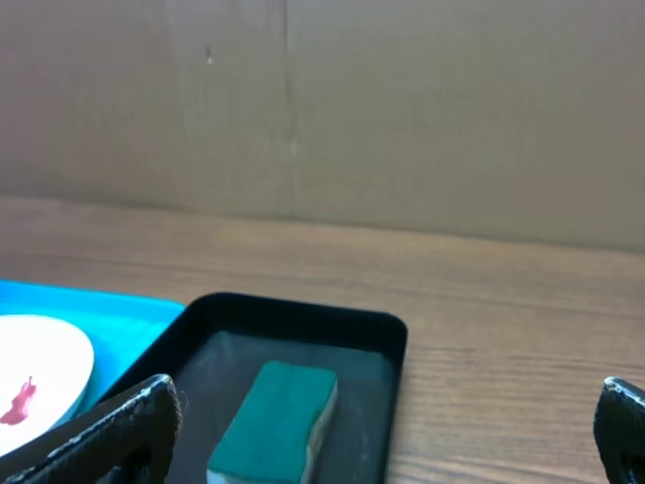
Question: how far left-right is the green sponge relative to the hand
Answer: left 70mm

Question: What left-right shift would put the TCP in line with the black tray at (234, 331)?
Answer: left 138mm

Question: To have my jaws aim straight at the green sponge, which way in my camera view: up or down?
Answer: down

